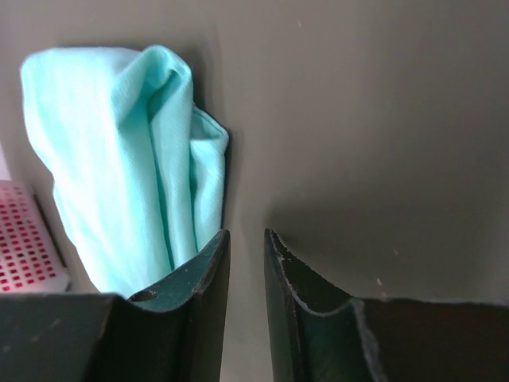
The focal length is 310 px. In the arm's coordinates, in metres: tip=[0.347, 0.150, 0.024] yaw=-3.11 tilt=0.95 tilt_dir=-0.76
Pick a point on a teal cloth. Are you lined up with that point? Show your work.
Teal cloth: at (122, 138)
Where the gripper would land if lowered vertically: (262, 230)
Offset right in the image ≈ -0.050 m
Offset up in the image ≈ 0.044 m
Image right, in the arm's axes = (cos(yaw), sin(yaw)) = (cos(-3.11), sin(-3.11)) = (-1.000, -0.032)
Image up, in the arm's axes = (-sin(yaw), cos(yaw)) = (0.032, -1.000)
Move = offset right × image right + offset up × image up = -0.050 × (-1.000, -0.032) + 0.044 × (0.032, -1.000) = (0.051, -0.042) m
New position = tip + move = (0.347, 0.150) + (0.051, -0.042) = (0.398, 0.108) m
Distance to move = √(0.051² + (-0.042)²) = 0.066 m
Lined up (within 0.02 m)? 0.066 ≥ 0.02, so no
